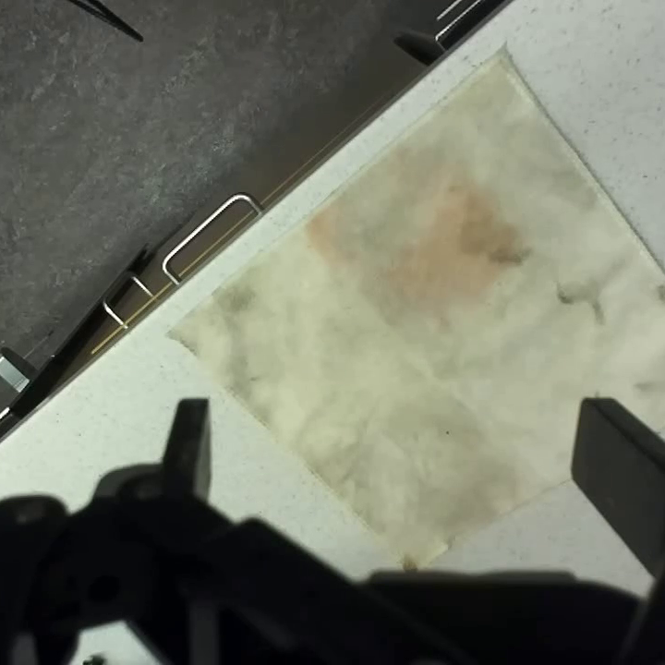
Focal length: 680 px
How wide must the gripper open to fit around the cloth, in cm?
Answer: 28.7
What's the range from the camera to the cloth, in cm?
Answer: 47.7
